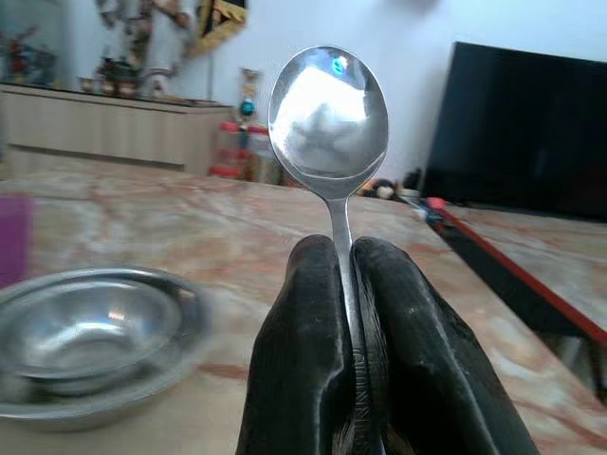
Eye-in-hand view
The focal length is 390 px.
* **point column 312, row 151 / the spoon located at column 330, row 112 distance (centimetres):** 1.4
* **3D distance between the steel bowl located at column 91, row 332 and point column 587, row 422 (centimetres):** 35.9
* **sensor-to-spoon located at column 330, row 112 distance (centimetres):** 12.4
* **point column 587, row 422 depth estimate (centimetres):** 27.7
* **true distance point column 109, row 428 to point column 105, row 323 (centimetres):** 8.4
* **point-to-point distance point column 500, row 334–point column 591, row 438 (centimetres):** 12.3
